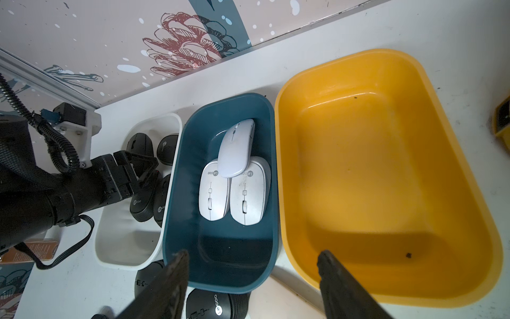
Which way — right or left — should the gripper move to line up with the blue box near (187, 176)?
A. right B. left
B
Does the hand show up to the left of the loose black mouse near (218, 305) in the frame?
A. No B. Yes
A
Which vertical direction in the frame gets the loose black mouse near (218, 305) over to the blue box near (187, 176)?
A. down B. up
B
